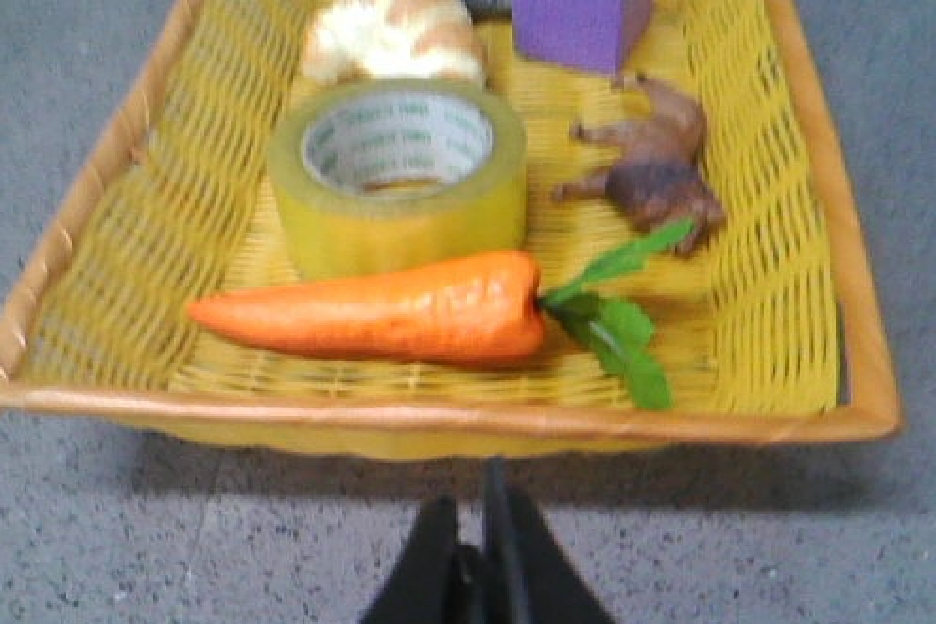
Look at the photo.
The lateral offset of the yellow basket at pixel [772, 346] from the gripper fingertips is 0.11 meters right.
In this image, the tape at pixel [394, 173] sits on the gripper's left.
Depth-wise, along the approach, the carrot at pixel [464, 309] lies in front of the fingers by 0.22 meters.
In the pointing direction, the distance still to close between the jaws and the tape at pixel [394, 173] is 0.34 meters.
